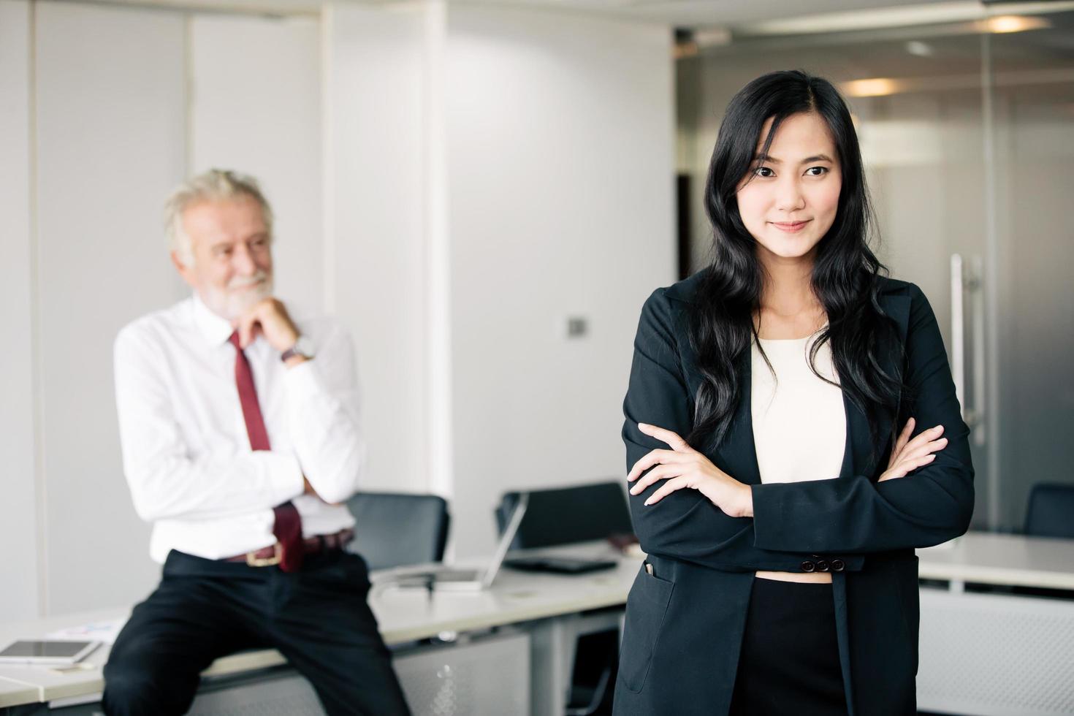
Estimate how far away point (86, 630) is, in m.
2.727
